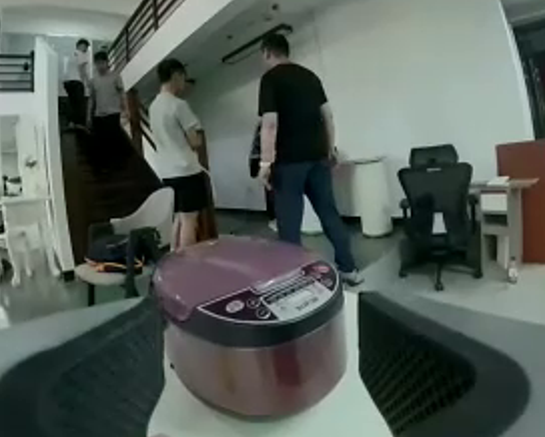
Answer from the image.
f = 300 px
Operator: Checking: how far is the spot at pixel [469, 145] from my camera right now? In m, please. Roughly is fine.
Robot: 2.38 m
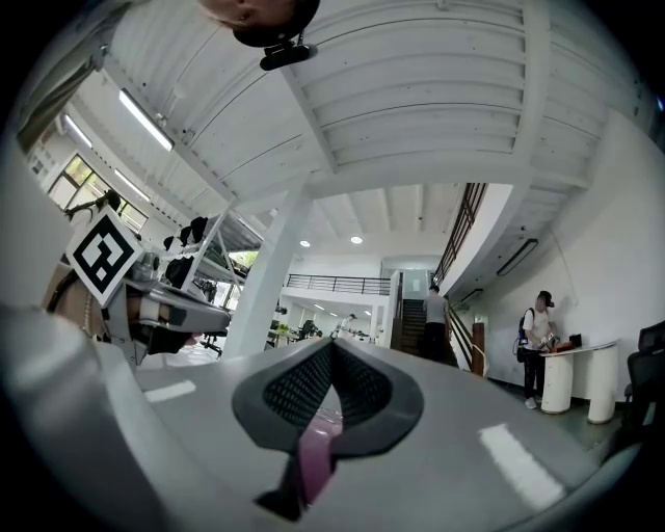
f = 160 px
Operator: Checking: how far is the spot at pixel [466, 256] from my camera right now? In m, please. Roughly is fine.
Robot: 2.39 m
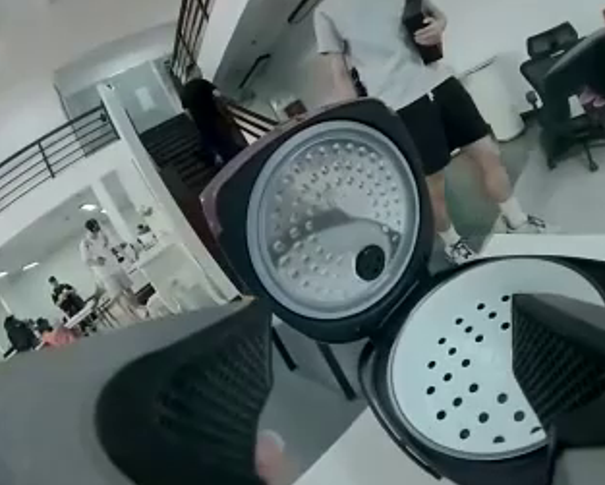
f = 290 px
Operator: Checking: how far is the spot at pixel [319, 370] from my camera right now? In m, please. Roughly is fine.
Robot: 1.43 m
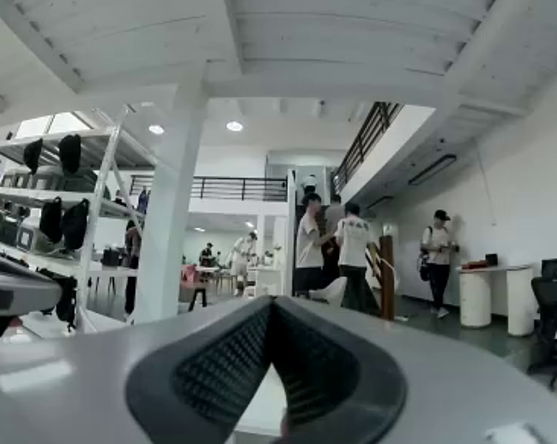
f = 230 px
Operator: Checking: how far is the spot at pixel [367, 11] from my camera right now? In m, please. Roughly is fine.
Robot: 1.15 m
